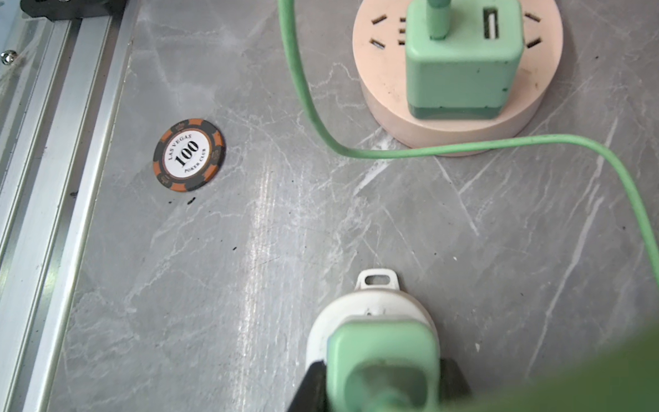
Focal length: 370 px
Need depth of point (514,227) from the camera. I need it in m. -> 0.168 m.
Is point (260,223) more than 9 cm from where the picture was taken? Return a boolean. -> True
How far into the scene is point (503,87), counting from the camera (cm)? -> 12.7 cm.
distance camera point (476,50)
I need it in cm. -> 11.4 cm.
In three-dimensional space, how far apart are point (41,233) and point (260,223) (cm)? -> 12.6 cm.
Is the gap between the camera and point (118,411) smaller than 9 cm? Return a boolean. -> False
